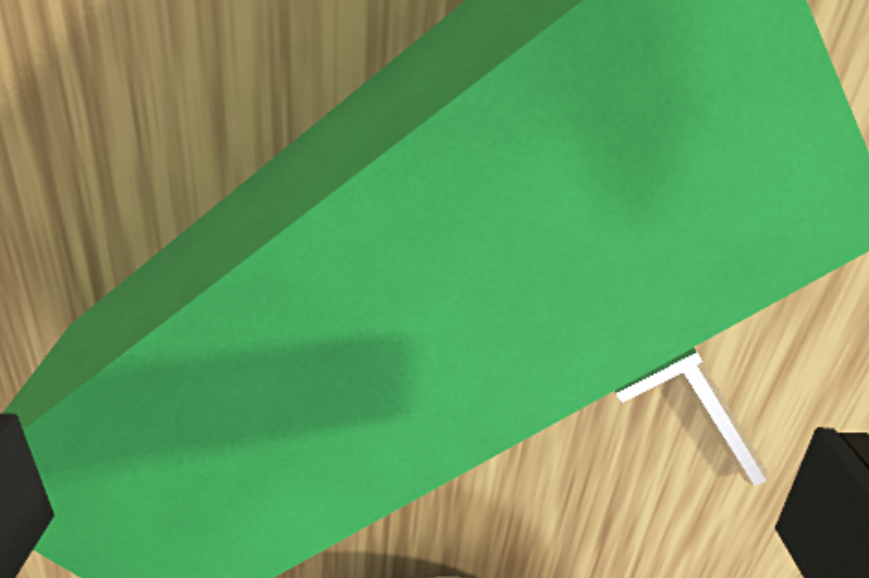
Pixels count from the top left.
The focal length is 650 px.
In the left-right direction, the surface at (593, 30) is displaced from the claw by 2.2 cm to the right.
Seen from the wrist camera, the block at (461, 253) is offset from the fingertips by 0.6 cm to the right.
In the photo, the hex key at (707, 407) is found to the right of the gripper.
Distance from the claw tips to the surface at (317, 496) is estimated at 5.1 cm.
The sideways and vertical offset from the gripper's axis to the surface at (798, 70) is 4.9 cm to the right and 4.0 cm up.
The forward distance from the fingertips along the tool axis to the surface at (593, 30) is 2.9 cm.
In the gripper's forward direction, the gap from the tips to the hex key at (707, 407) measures 8.5 cm.
